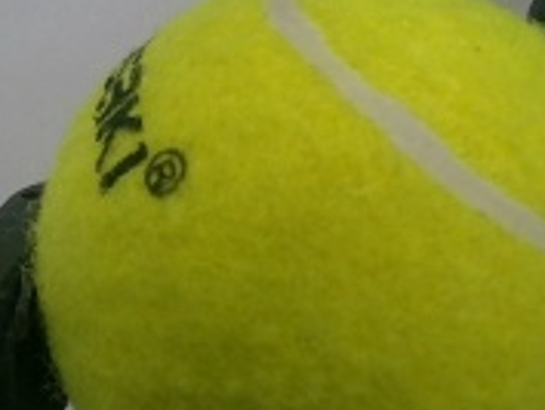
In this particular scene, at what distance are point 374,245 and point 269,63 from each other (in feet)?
0.048

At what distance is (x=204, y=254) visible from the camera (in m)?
0.044

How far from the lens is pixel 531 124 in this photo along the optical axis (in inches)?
1.82

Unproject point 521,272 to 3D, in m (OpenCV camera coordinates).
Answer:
(0.016, 0.004, 0.044)

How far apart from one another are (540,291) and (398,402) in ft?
0.039

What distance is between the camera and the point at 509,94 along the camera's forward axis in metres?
0.047

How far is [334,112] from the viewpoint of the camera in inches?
1.73

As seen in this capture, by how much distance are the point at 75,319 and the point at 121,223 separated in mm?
10

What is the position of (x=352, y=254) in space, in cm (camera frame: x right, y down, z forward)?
(0.5, 0.3, 4.2)

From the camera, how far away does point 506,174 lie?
44mm

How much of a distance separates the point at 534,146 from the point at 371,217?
0.042ft

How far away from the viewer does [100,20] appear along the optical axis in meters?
0.229

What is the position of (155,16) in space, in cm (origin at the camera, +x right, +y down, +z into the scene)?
(-4.2, -6.7, 23.6)

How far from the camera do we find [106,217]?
4.8 cm

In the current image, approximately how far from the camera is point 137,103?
0.050m

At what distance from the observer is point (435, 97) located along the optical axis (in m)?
0.045
